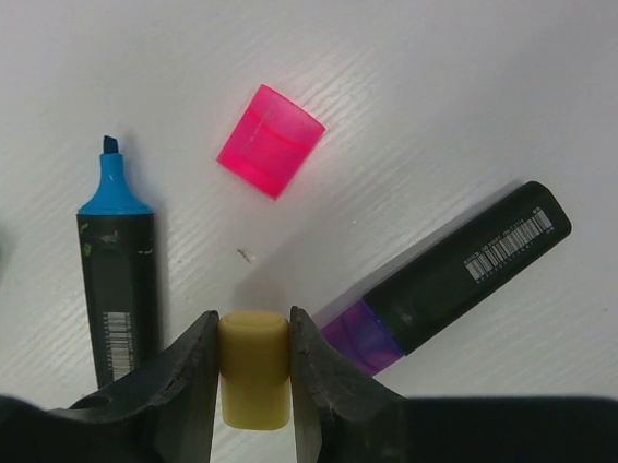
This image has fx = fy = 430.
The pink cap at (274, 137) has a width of 0.025 m.
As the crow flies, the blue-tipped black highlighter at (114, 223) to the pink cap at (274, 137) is 0.063 m.
